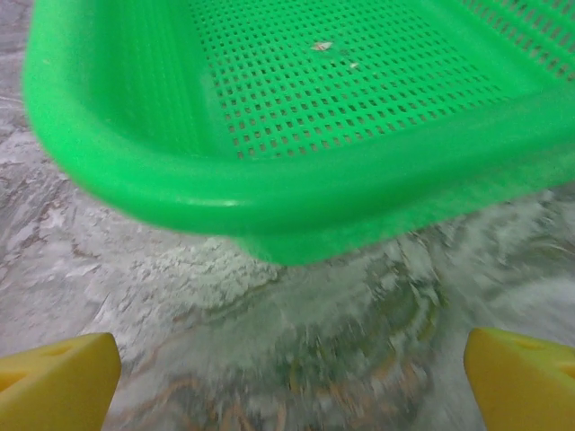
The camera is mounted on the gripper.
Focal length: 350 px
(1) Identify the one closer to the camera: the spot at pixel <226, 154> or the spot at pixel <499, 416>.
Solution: spot at pixel <499, 416>
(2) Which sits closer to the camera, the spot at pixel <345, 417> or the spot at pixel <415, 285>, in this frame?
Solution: spot at pixel <345, 417>
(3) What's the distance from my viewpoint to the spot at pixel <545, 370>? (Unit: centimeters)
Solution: 6.7
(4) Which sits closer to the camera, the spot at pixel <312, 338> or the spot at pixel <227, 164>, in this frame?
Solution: spot at pixel <227, 164>
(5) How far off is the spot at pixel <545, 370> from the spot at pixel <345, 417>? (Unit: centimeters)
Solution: 7.7
